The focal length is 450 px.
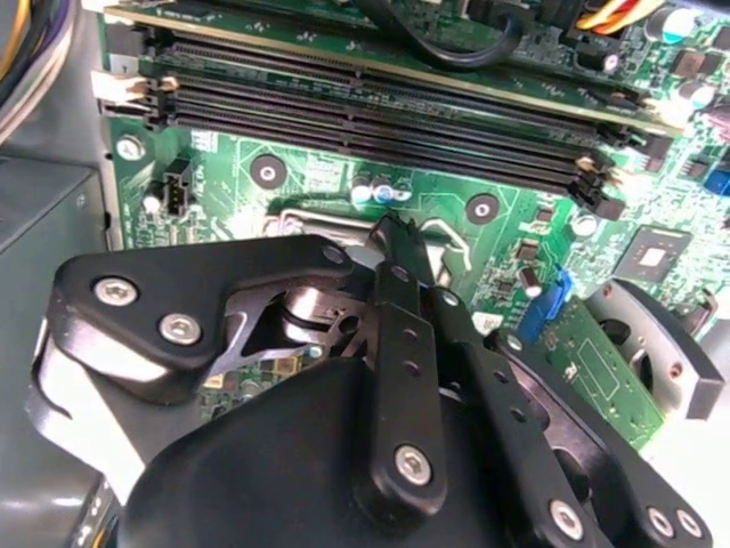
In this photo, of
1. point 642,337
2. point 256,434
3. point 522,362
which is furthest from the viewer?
point 642,337

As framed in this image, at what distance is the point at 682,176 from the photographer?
6.16 inches

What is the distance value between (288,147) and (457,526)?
119 millimetres

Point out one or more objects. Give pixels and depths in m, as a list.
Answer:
- socket (331,223): 0.161 m

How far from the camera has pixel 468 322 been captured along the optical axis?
4.66 inches

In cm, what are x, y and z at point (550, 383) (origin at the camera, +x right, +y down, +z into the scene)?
(4.5, 2.7, 10.9)

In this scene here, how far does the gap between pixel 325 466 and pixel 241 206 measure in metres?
0.113

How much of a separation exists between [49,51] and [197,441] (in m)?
0.118

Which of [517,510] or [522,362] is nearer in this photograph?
[517,510]

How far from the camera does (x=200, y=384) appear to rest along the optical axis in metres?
0.072

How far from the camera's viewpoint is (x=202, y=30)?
92mm

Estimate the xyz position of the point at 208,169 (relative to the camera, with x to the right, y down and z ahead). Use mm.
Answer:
(-52, -34, 150)

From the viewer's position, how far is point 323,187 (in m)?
0.155

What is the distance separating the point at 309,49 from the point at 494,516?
0.095 meters

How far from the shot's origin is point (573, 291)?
16.5cm

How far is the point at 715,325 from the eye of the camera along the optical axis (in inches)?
7.72

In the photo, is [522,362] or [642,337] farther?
[642,337]

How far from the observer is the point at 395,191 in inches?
6.21
